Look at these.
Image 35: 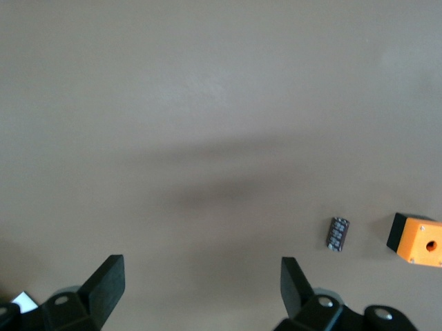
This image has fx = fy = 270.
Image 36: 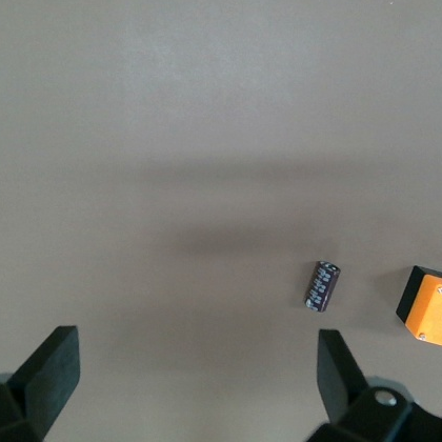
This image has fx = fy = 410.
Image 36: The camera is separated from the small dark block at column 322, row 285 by 537 millimetres.
